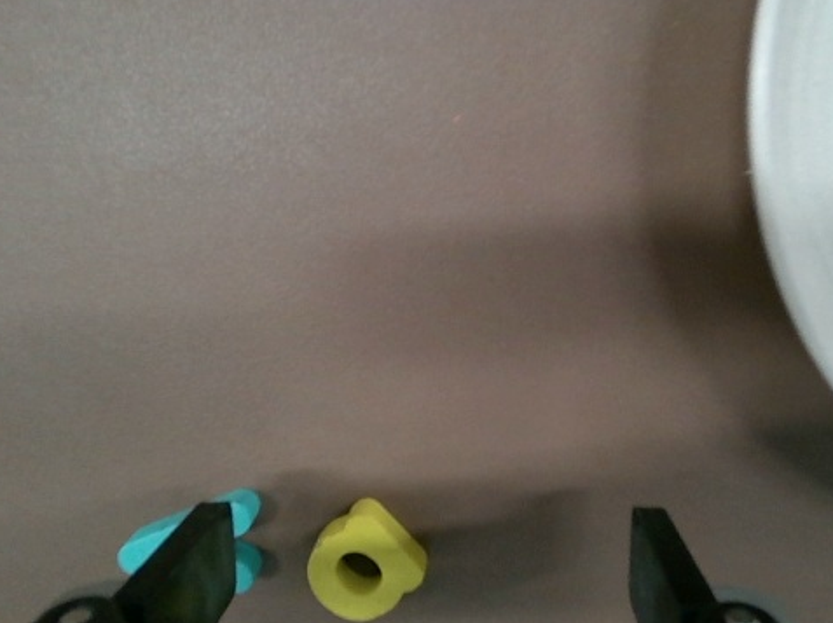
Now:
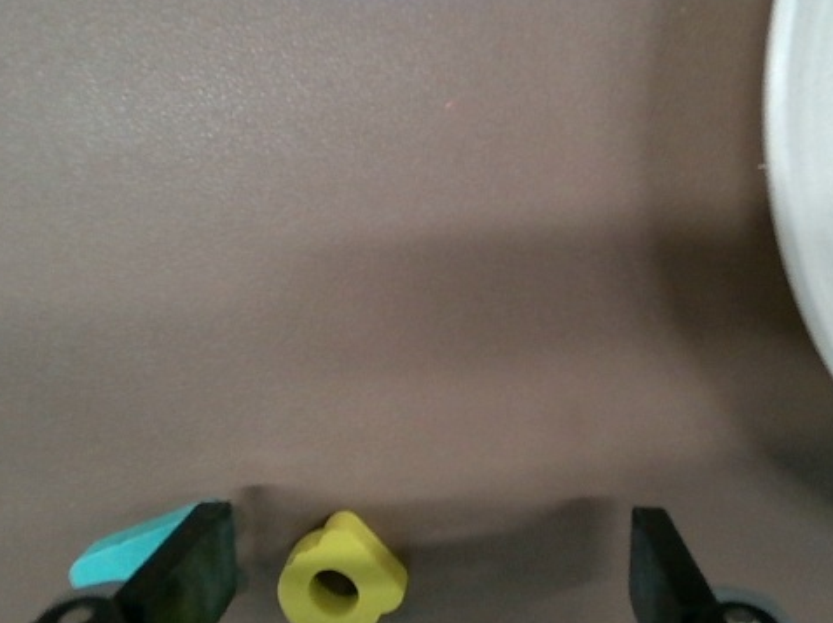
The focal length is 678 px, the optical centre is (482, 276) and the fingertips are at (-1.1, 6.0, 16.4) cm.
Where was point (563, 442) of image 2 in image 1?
[571, 430]
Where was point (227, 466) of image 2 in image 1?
[259, 458]
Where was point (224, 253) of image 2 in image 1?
[251, 261]
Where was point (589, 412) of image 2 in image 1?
[595, 402]
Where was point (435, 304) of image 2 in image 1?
[448, 304]
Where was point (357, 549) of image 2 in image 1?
[380, 534]
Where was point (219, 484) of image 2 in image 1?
[251, 474]
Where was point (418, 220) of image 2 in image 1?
[430, 226]
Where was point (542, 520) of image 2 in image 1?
[553, 504]
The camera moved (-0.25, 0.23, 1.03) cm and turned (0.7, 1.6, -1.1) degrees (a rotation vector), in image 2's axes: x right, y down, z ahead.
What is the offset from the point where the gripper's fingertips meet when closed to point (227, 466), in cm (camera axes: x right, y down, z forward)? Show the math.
Match in image 1: (259, 458)
Lens distortion: small
Corrected for the turn = (259, 458) rotated by (-0.7, -1.6, 1.1) degrees = (233, 464)
Disparity in x = 233 - 227 = 6 px, too small to triangulate
Estimated depth ~ 15.3 cm
Right of the camera = (x - centre x) * depth / focal length = (227 - 482) * 15.3 / 678 = -5.8 cm
Down from the camera = (y - centre y) * depth / focal length = (466 - 276) * 15.3 / 678 = 4.3 cm
Offset = (right, down, depth) - fingertips = (-5.8, 4.3, 15.3) - (-1.1, 6.0, 16.4) = (-4.7, -1.7, -1.1) cm
Between the fingers? no
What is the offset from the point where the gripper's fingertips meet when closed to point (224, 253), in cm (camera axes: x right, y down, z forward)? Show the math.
Match in image 1: (251, 261)
Lens distortion: small
Corrected for the turn = (251, 261) rotated by (-0.7, -1.6, 1.1) degrees = (230, 265)
Disparity in y = 265 - 253 = 12 px
Pixels from centre = 265 - 276 = -11 px
Depth = (focal length * move down - pixels from centre * move ahead) / disparity = (678 * 0.23 - (-11) * 1.03) / 12 = (155.94 - (-11.33)) / 12 = 167.27 / 12 = 13.9 cm
Right of the camera = (x - centre x) * depth / focal length = (224 - 482) * 13.9 / 678 = -5.3 cm
Down from the camera = (y - centre y) * depth / focal length = (253 - 276) * 13.9 / 678 = -0.5 cm
Offset = (right, down, depth) - fingertips = (-5.3, -0.5, 13.9) - (-1.1, 6.0, 16.4) = (-4.2, -6.5, -2.5) cm
Between the fingers? no
